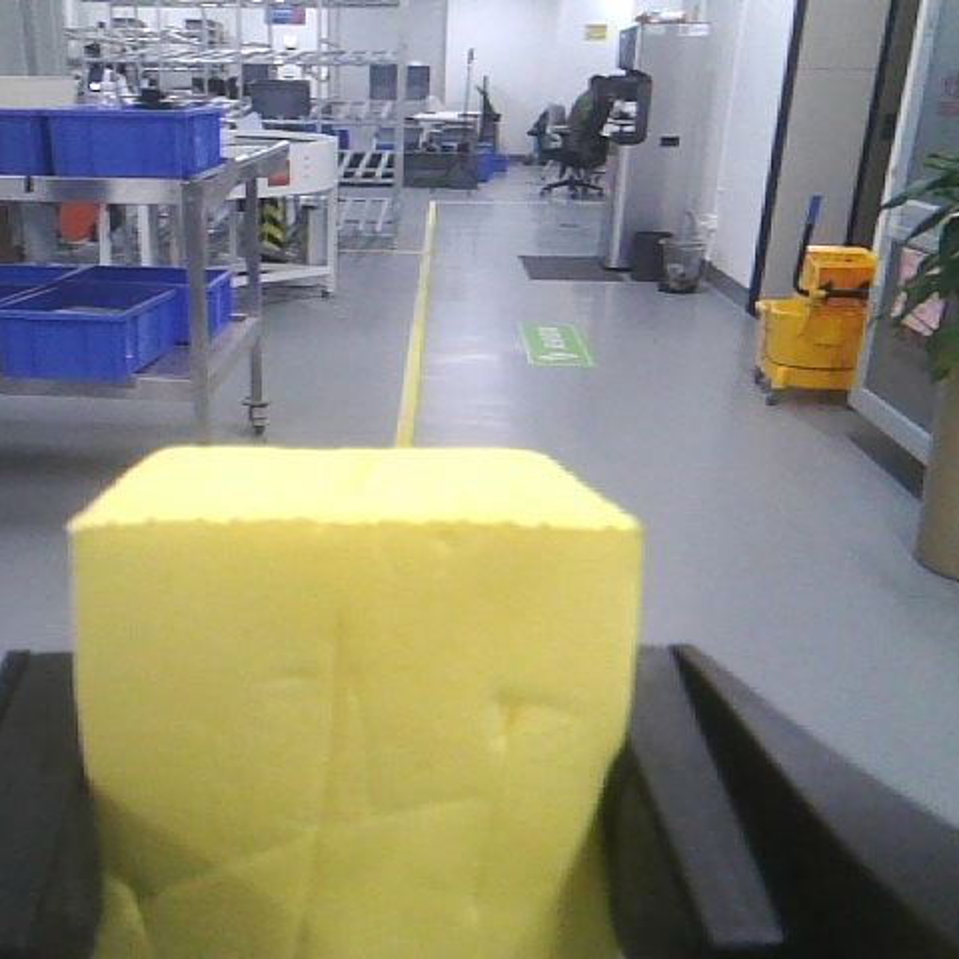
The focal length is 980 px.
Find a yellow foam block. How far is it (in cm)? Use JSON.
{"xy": [354, 682], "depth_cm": 8.5}
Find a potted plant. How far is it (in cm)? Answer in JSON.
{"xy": [950, 262], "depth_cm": 220.2}
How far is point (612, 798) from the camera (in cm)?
9.1
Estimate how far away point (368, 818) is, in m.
0.087
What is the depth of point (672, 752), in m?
0.090
